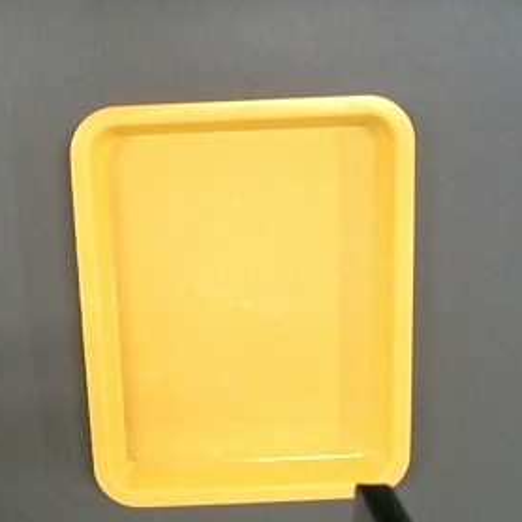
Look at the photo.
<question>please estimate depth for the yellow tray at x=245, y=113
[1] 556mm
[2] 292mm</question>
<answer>1</answer>
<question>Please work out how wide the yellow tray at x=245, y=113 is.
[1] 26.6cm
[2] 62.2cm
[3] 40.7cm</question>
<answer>1</answer>
